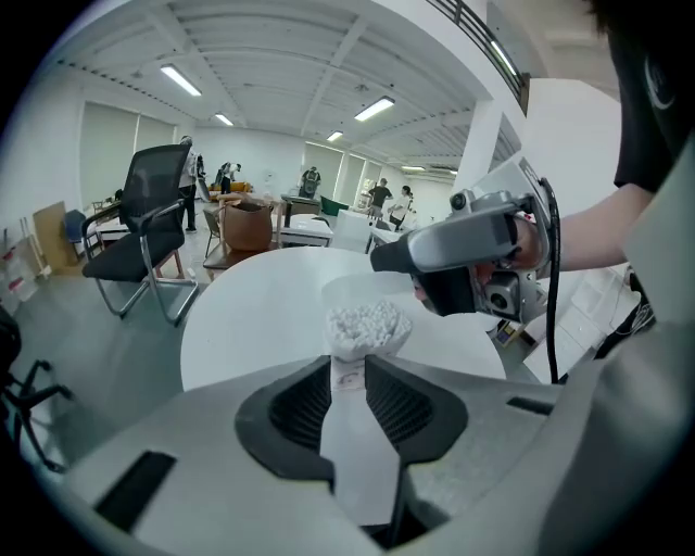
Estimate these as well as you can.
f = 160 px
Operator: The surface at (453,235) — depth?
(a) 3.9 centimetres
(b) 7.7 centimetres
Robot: b
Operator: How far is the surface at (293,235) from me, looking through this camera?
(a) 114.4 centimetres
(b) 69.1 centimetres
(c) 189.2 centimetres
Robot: a
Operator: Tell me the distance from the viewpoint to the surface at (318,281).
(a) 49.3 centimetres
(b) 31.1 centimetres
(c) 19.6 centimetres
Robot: b
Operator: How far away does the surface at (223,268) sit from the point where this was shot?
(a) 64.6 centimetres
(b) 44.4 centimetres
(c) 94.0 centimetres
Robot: a
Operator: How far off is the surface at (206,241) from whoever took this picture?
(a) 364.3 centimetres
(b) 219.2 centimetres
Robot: b
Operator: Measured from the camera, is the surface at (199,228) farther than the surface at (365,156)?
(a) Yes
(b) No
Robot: b
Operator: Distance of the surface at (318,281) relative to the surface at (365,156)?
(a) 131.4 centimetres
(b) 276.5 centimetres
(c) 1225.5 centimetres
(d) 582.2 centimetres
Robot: d
